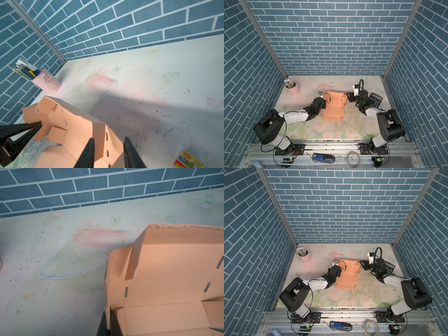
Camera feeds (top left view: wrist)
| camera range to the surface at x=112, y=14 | 38.3 cm. |
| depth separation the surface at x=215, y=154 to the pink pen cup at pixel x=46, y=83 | 32.8 cm. |
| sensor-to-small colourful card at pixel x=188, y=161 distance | 14.0 cm. |
